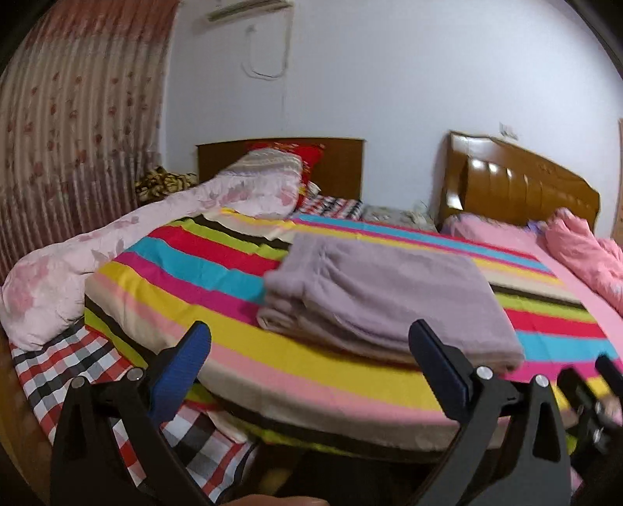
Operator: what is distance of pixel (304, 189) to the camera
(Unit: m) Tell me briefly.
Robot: The range from the camera to pixel (304, 189) is 1.48 m.
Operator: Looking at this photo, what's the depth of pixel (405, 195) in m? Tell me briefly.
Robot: Relative to the camera, pixel (405, 195) sits at a depth of 1.65 m.
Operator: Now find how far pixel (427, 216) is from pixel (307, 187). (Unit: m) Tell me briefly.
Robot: The estimated distance from pixel (427, 216) to pixel (307, 187) is 0.85 m.
